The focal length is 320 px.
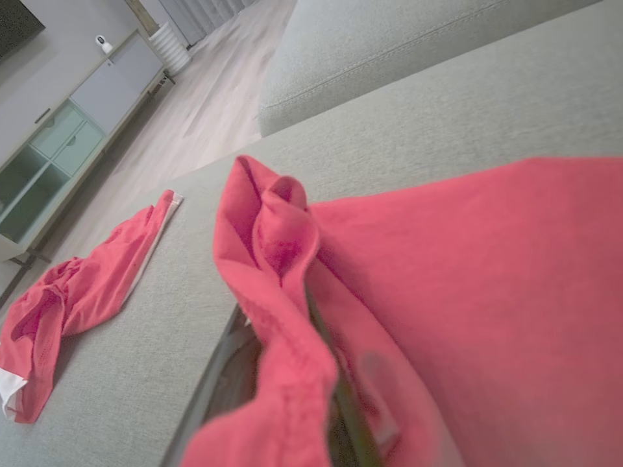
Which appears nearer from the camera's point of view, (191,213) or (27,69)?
(191,213)

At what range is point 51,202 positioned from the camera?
179.3cm

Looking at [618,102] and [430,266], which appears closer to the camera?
[430,266]

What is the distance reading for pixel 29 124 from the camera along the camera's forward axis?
201.3 centimetres

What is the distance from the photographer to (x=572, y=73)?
0.196 m

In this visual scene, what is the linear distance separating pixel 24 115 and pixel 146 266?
2.614 meters

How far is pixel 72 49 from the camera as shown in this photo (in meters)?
2.385

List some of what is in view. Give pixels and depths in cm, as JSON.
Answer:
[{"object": "white hem", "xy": [12, 383], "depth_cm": 26.9}]

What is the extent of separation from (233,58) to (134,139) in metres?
0.956

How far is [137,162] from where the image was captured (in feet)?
6.412

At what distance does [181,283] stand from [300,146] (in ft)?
0.533

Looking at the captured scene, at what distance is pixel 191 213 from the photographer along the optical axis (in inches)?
12.74

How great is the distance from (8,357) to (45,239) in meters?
2.132

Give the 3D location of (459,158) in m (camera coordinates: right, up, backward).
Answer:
(0.081, 0.041, -0.192)

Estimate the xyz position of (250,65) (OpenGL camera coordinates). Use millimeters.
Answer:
(-362, 993, -1938)

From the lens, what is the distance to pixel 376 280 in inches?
5.20

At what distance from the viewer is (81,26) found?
248.0cm

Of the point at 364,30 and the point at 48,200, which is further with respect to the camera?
the point at 48,200
